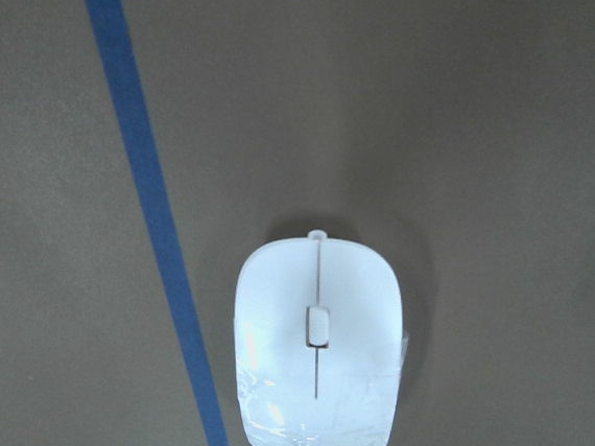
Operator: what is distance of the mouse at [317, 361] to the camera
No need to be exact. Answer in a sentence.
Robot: The mouse at [317, 361] has a depth from the camera of 161 mm.
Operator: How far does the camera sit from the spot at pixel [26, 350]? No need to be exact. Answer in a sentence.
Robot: The spot at pixel [26, 350] lies at roughly 203 mm from the camera.
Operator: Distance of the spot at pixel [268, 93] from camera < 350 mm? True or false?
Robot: True.
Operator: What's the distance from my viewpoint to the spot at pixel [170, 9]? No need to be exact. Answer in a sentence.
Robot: In this image, the depth of the spot at pixel [170, 9] is roughly 130 mm.
